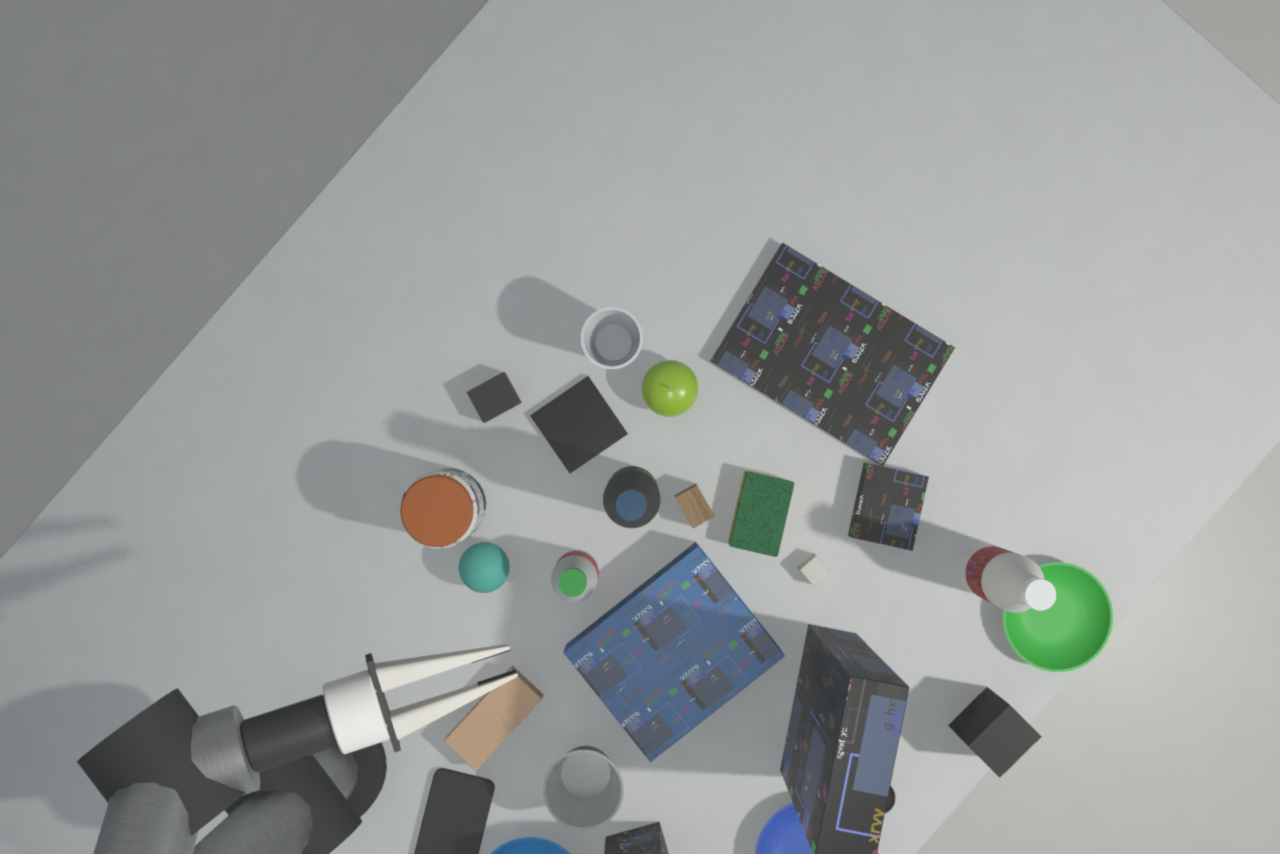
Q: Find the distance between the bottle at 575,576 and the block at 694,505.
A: roughly 0.16 m
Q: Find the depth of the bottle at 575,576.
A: Its depth is about 1.52 m.
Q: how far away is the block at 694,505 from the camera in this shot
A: Estimated at 1.58 m.
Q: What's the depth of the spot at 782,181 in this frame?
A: Its depth is about 1.62 m.
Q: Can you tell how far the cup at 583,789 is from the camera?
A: 1.62 m.
